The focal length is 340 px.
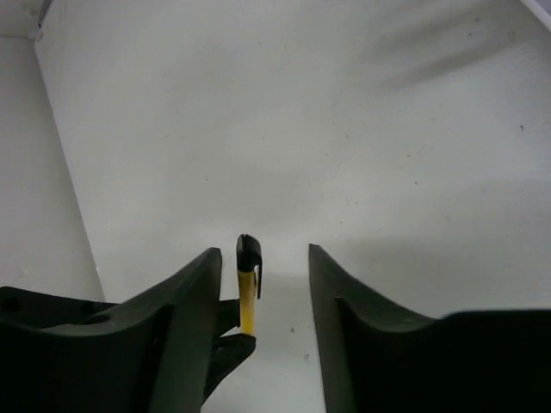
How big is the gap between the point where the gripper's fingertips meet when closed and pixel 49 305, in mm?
112

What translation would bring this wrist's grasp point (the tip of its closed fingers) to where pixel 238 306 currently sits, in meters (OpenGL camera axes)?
(-0.015, -0.031, -0.027)

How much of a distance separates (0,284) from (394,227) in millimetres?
710

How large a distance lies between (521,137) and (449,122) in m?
0.035

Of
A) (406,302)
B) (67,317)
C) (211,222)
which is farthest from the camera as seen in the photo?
(211,222)

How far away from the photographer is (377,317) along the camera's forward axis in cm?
7.2

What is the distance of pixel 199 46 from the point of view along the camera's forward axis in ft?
1.047

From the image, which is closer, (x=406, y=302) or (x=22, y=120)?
(x=406, y=302)

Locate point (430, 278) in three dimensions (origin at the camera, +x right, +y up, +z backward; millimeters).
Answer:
(99, -45, -218)

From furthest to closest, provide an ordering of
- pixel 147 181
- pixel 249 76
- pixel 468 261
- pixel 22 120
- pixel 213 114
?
1. pixel 22 120
2. pixel 147 181
3. pixel 213 114
4. pixel 249 76
5. pixel 468 261

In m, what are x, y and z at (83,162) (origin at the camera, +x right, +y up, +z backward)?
(-0.342, 0.083, -0.597)

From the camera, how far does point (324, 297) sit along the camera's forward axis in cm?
10.7

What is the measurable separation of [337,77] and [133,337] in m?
0.214

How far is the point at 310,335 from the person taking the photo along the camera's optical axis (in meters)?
0.305

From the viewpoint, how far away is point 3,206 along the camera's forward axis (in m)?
0.629

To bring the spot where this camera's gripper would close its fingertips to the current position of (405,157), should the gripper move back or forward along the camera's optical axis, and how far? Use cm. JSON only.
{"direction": "forward", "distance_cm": 6.2}

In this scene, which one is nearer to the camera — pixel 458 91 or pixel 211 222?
pixel 458 91

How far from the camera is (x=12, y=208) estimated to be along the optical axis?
639 millimetres

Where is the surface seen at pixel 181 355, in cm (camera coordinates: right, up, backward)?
(-2.5, -3.8, -8.8)

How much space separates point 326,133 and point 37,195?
66.3 cm

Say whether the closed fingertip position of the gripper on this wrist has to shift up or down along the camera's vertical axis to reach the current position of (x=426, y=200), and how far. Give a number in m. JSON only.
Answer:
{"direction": "up", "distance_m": 0.025}

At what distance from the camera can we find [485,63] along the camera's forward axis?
0.172 m

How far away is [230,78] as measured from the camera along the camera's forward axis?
300 mm

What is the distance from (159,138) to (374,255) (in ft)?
0.950

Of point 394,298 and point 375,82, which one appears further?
point 394,298

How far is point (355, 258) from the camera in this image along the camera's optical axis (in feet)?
0.833

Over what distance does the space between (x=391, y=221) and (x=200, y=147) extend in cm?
21.3
